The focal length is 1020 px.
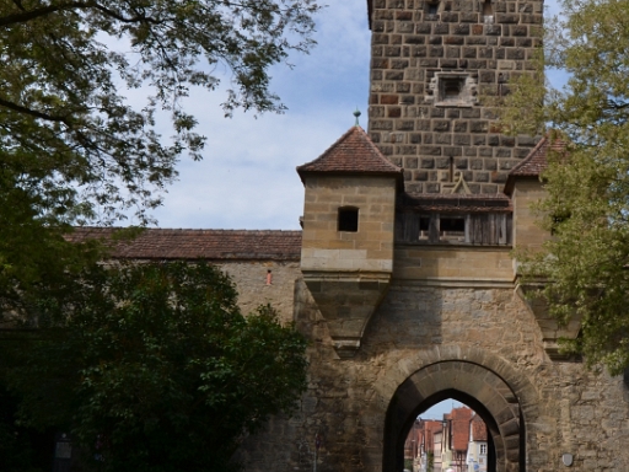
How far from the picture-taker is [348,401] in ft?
73.4

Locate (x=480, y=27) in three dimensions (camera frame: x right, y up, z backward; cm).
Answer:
(437, 547, -2635)

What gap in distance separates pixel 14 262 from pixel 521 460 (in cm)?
1382

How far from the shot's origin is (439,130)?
2586 centimetres

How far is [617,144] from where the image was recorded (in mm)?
16423

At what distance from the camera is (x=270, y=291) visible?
24.3 metres

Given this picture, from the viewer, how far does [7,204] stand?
1522cm

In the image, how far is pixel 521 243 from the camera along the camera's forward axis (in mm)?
22070

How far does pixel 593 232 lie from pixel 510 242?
6242mm

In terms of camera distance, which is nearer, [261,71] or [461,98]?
[261,71]

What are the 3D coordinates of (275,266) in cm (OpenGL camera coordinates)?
(-89, -71, -2441)

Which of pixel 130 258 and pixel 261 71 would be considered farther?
pixel 130 258

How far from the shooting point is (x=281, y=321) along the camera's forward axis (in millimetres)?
23868

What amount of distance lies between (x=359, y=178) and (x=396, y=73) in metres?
4.80

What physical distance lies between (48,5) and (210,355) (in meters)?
6.08

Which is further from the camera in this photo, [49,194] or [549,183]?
[549,183]

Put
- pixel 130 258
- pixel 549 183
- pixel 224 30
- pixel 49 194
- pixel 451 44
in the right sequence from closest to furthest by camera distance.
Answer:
pixel 224 30 < pixel 49 194 < pixel 549 183 < pixel 130 258 < pixel 451 44

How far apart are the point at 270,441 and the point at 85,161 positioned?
12.2 meters

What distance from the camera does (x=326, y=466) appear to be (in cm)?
2217

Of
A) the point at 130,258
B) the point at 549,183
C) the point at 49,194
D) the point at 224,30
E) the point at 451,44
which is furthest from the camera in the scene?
the point at 451,44

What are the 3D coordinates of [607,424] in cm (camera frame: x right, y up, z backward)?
(634, -409, -2170)

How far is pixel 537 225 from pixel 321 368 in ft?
18.5

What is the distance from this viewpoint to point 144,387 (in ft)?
45.0
